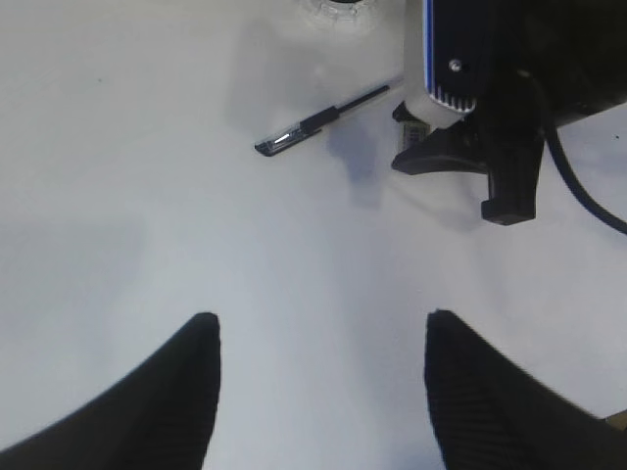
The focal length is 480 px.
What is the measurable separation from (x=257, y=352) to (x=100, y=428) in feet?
0.916

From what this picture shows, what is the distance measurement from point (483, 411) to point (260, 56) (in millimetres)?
343

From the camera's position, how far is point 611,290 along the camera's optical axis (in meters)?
0.365

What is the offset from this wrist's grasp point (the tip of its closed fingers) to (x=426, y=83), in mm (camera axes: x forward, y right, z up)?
(72, 43, 86)

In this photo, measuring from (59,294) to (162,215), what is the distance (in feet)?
0.290

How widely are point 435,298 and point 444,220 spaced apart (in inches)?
2.30

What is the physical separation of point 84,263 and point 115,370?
3.07 inches

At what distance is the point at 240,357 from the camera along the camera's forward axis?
0.342m

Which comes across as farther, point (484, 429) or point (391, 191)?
point (391, 191)

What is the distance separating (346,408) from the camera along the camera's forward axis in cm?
34.1

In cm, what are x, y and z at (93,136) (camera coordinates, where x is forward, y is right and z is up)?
(36.0, -16.3, 6.1)

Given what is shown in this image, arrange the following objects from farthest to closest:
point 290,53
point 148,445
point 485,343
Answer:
point 290,53
point 485,343
point 148,445

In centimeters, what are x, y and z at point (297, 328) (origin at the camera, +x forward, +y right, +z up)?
(34.7, -1.2, -7.9)

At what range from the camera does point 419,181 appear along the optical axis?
0.369 m

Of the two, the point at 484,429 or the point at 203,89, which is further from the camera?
the point at 203,89

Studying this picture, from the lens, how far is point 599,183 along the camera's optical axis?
37.6cm

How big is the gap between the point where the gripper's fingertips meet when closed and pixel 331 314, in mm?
233

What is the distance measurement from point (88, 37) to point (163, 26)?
56mm

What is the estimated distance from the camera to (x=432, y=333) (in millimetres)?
110

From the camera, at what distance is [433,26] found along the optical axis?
191 mm

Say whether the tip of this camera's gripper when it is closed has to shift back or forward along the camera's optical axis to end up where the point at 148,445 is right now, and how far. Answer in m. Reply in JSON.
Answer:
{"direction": "back", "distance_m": 0.046}

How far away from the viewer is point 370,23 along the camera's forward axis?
1.269 feet

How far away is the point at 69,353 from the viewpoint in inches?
13.24

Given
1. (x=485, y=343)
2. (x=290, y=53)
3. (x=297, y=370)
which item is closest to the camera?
(x=485, y=343)

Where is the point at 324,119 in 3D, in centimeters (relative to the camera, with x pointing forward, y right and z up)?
(36.6, 0.8, 7.5)

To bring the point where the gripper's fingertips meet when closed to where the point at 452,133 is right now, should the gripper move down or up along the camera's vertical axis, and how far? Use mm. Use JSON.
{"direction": "up", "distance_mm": 77}
